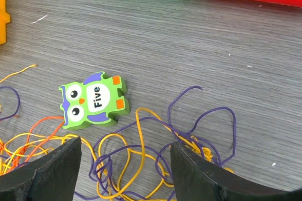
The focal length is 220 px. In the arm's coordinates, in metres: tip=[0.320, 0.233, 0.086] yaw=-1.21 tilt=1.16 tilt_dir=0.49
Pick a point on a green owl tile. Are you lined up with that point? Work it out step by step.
Green owl tile: pixel (93, 101)
Going straight down, the gripper lands at: (143, 154)
Gap right in the picture ≈ -0.049 m
Gap up in the picture ≈ 0.053 m
Picture right, in the arm's axes = (cos(yaw), sin(yaw)) = (cos(-1.21), sin(-1.21)) = (0.353, -0.936)
Picture up, in the arm's axes = (-sin(yaw), cos(yaw)) = (0.936, 0.353)
Move = gap right · picture right + gap up · picture up = -0.049 · (0.353, -0.936) + 0.053 · (0.936, 0.353) = (0.032, 0.065) m
Goal = tip + move = (0.320, 0.233) + (0.032, 0.065) = (0.352, 0.298) m
Length of the move = √(0.032² + 0.065²) = 0.072 m
Lined up (within 0.02 m)? 0.072 ≥ 0.02, so no
